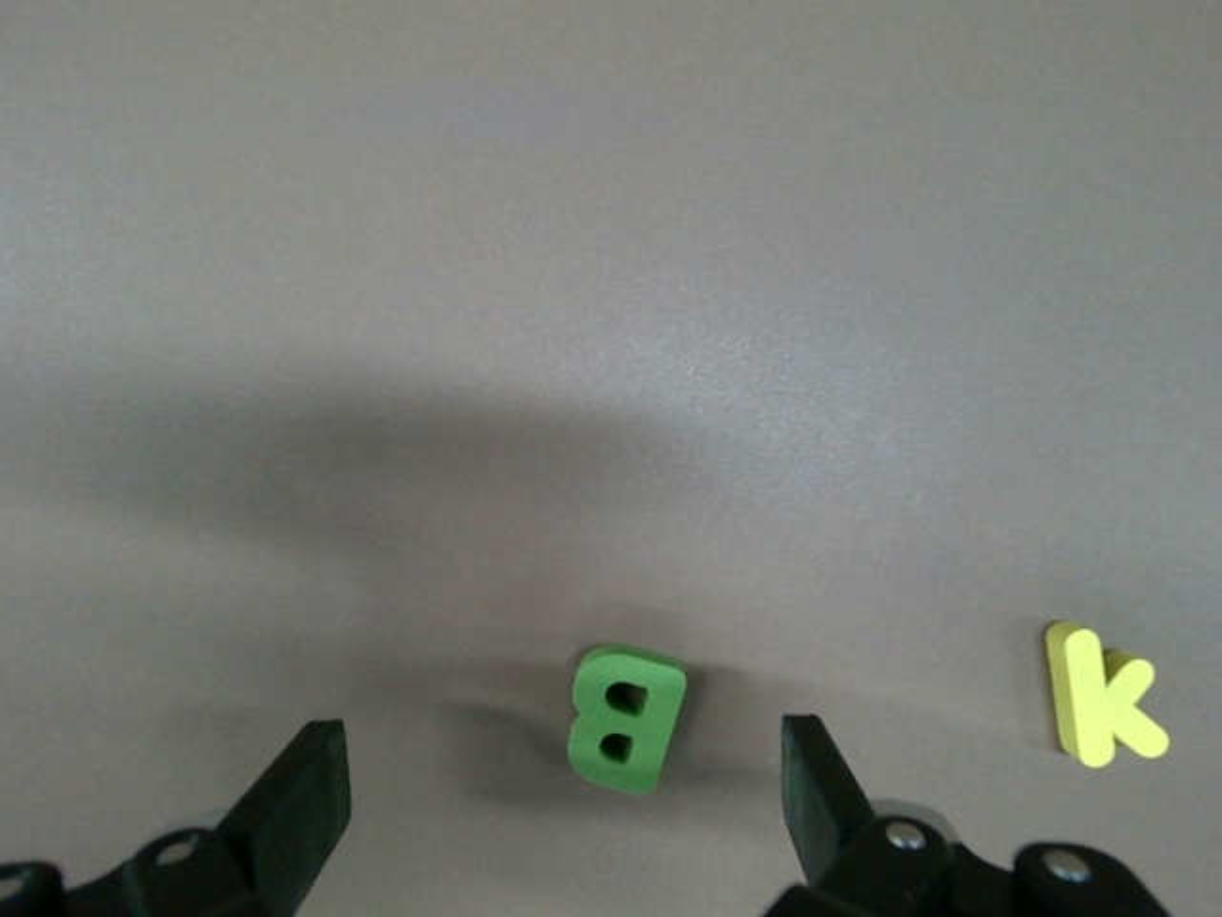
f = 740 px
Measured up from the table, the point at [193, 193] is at 0.0 cm.
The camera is 17.2 cm above the table.
